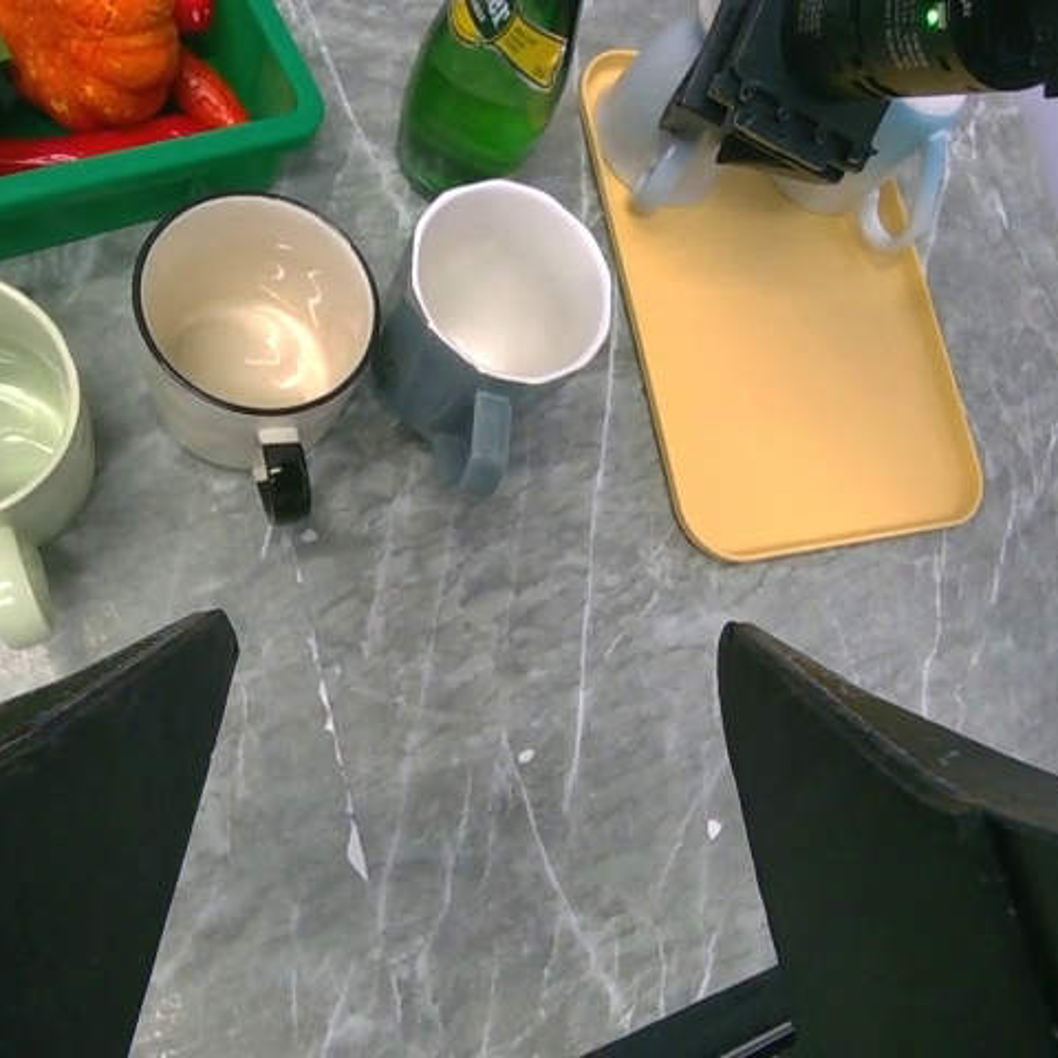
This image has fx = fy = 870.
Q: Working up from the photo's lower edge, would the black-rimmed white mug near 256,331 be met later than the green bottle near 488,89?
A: no
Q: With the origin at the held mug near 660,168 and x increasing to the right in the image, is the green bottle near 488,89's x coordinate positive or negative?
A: negative
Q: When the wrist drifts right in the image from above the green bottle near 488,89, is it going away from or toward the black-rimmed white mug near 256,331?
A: away from
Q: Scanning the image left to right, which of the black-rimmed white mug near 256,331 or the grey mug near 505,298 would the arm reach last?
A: the grey mug
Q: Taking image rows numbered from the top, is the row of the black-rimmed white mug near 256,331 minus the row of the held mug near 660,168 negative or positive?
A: positive
